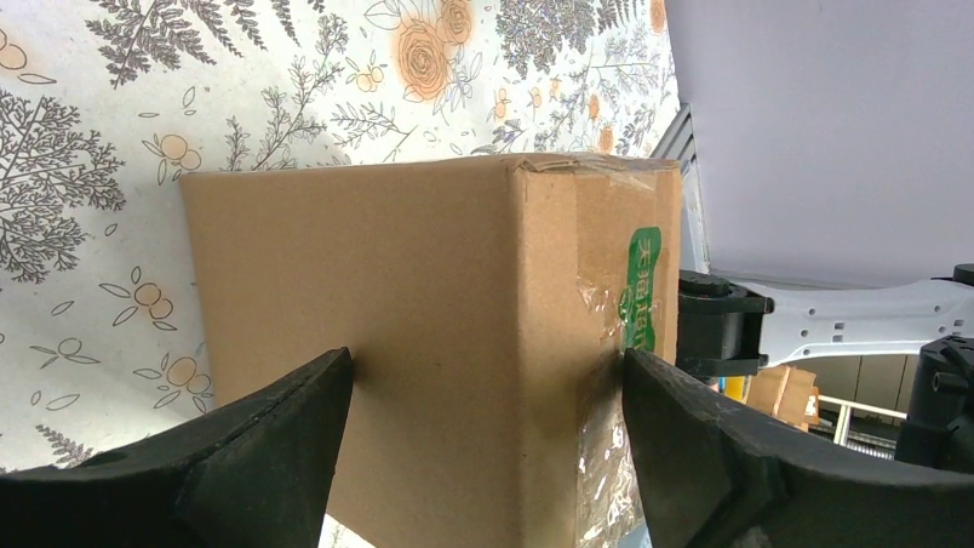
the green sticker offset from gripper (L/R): Right 0.045 m.
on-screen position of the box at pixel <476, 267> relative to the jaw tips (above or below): Above.
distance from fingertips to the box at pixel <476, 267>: 0.042 m.
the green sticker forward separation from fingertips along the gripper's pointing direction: 0.027 m.
